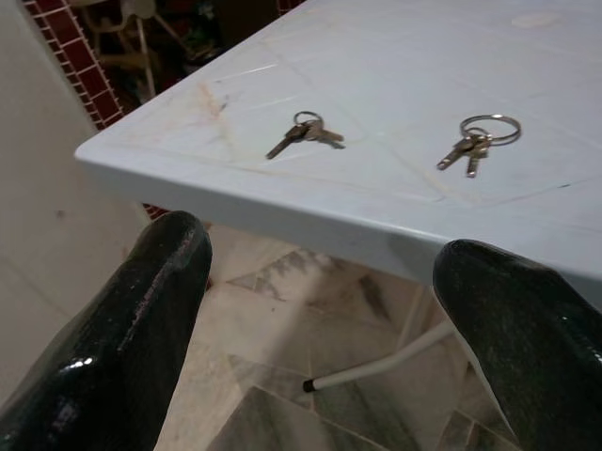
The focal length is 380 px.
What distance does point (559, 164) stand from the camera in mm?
255

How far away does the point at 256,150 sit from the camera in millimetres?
339

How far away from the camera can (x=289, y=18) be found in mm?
667

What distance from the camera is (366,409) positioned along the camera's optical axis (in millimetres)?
853

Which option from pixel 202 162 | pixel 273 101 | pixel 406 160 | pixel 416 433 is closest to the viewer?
pixel 406 160

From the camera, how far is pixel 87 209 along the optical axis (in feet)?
2.775

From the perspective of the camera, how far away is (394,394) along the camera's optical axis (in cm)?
86.4

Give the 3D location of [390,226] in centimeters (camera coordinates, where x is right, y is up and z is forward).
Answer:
(5.5, -0.2, 24.2)

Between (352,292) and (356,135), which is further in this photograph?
(352,292)

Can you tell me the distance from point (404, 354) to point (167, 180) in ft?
1.993

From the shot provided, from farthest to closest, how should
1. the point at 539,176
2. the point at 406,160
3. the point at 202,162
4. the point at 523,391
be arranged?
the point at 202,162
the point at 406,160
the point at 539,176
the point at 523,391

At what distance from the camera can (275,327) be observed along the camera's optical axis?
3.380ft

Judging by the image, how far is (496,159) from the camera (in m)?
0.270

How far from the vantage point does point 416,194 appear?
258 mm

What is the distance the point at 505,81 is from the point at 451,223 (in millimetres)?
207

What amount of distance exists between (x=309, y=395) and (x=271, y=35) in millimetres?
757

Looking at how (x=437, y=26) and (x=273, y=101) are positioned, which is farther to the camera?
(x=437, y=26)

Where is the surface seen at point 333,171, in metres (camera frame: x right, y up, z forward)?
(0.023, 0.040, 0.295)

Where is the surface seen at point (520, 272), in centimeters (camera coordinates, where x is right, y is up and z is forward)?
(4.3, -1.0, 7.5)

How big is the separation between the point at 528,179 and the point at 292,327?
849mm

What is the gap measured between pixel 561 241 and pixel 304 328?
0.859 meters

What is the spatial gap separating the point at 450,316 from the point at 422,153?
21.2 cm

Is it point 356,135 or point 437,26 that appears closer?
point 356,135
